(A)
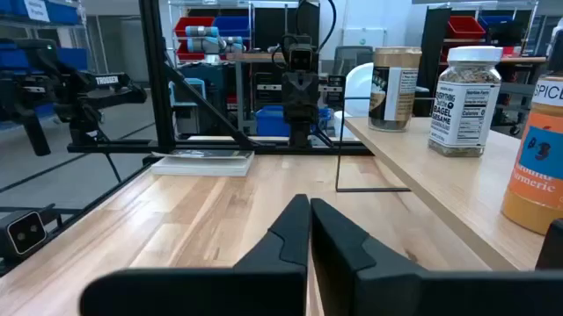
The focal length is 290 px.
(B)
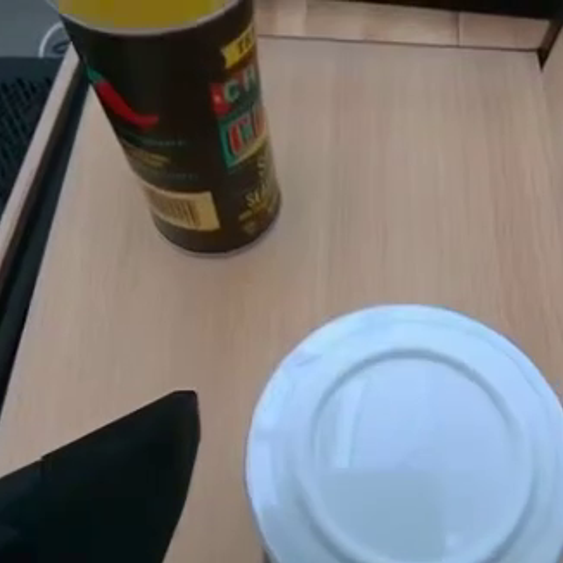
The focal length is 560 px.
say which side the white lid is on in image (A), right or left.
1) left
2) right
2
